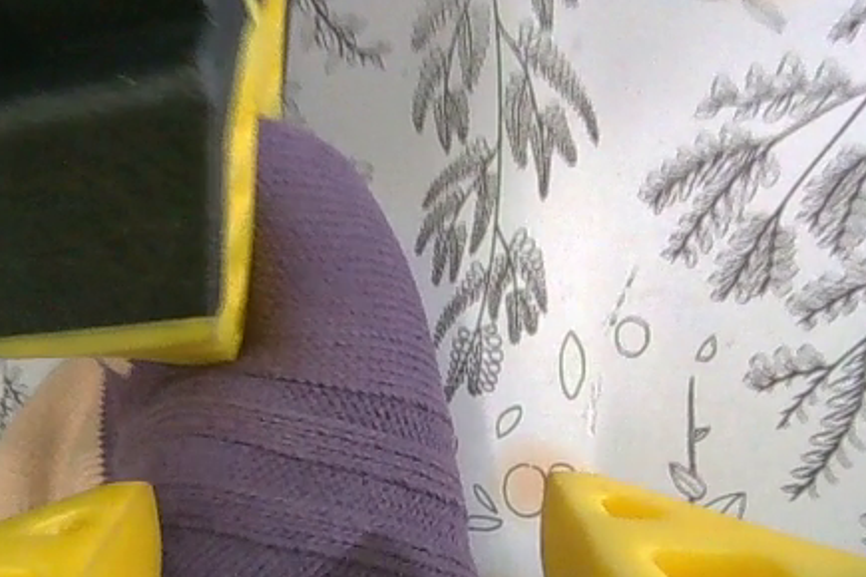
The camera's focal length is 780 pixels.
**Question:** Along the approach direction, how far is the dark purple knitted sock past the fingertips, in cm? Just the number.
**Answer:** 1.2

